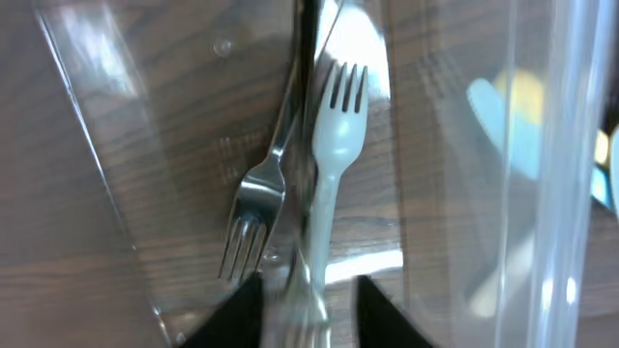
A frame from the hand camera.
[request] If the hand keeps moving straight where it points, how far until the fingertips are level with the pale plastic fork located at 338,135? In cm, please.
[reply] Roughly 7.1 centimeters ahead of the tips.
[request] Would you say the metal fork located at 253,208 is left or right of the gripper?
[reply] Going by the photo, left.
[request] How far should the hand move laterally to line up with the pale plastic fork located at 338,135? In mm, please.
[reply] About 14 millimeters right.
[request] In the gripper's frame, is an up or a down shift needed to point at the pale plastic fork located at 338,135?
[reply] It's up.
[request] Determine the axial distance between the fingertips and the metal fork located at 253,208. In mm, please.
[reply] I'd say 74 millimeters.
